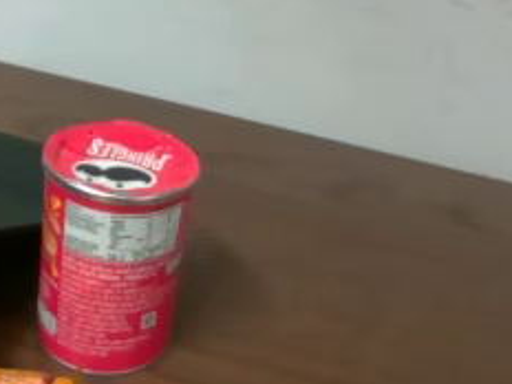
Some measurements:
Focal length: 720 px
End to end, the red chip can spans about 11.9 centimeters.
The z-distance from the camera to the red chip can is 31.3 centimeters.
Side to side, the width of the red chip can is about 6.3 centimeters.
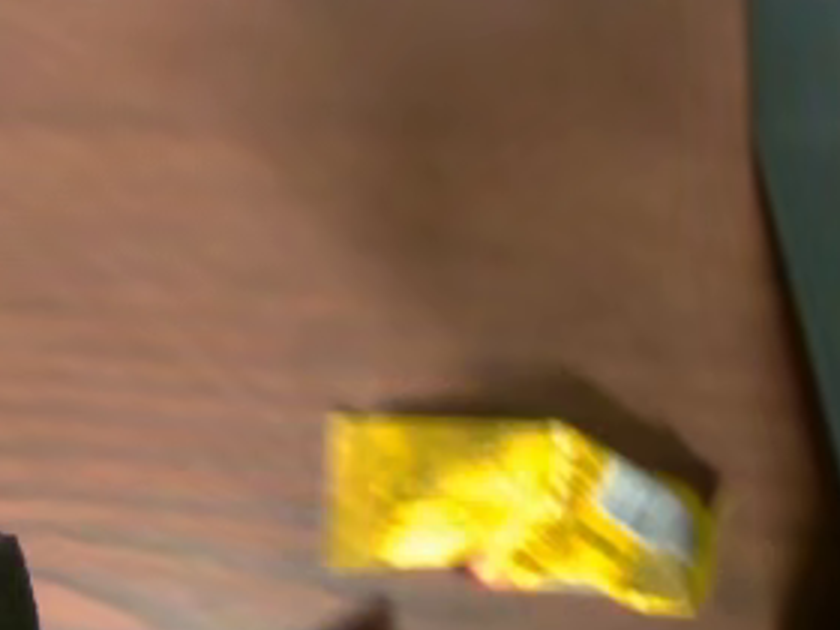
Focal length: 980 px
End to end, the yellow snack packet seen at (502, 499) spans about 10.4 centimeters.
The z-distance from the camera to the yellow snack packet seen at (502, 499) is 25.5 centimeters.
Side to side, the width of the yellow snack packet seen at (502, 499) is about 4.7 centimeters.
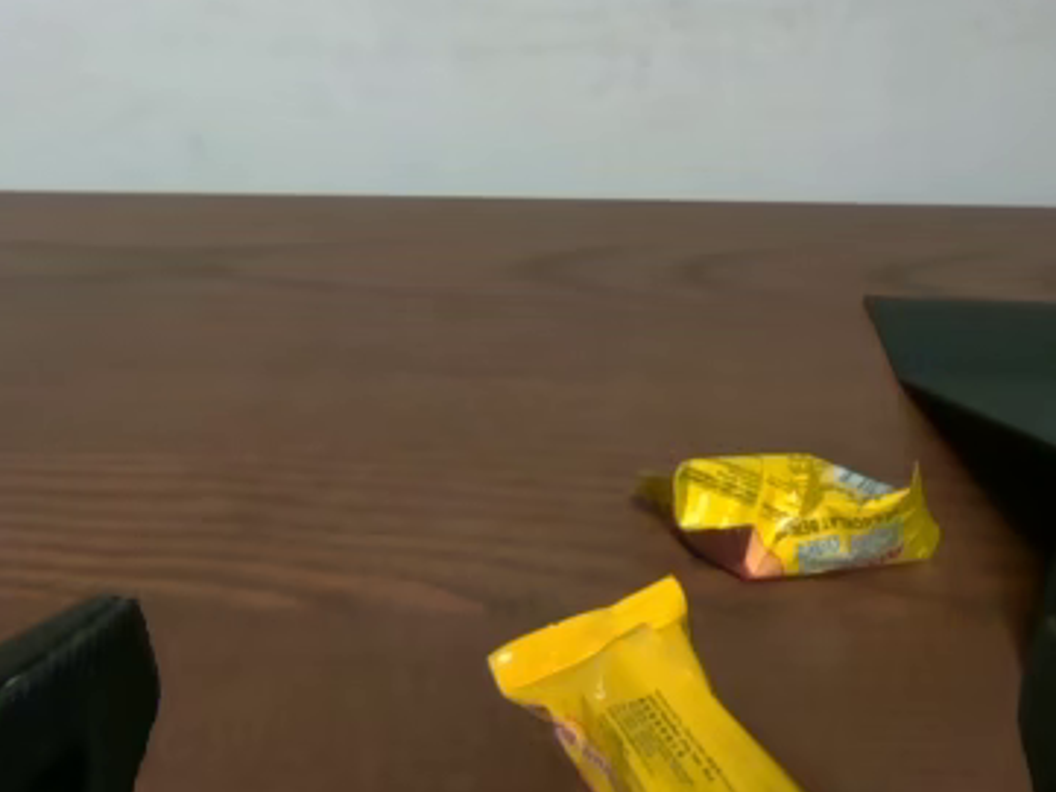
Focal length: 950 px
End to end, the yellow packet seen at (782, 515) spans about 9.1 centimeters.
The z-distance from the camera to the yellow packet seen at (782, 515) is 33.1 centimeters.
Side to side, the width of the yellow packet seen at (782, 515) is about 4.3 centimeters.
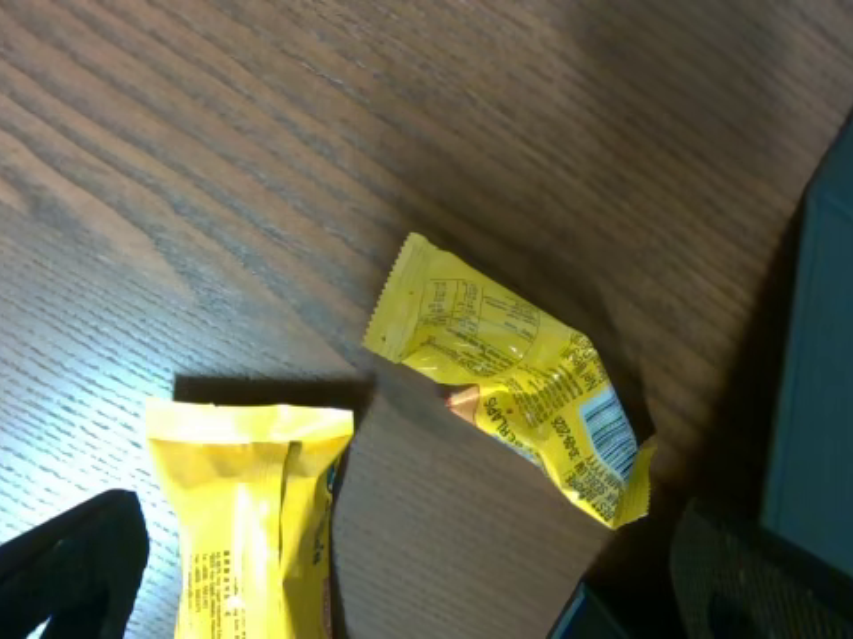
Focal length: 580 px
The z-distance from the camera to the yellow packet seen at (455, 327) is 16.5 centimeters.
